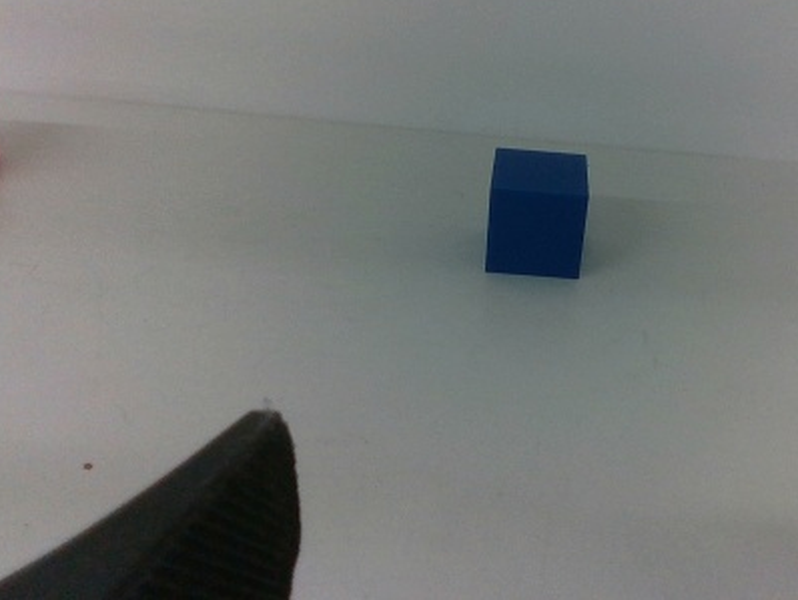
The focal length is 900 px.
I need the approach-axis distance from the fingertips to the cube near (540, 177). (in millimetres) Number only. 360
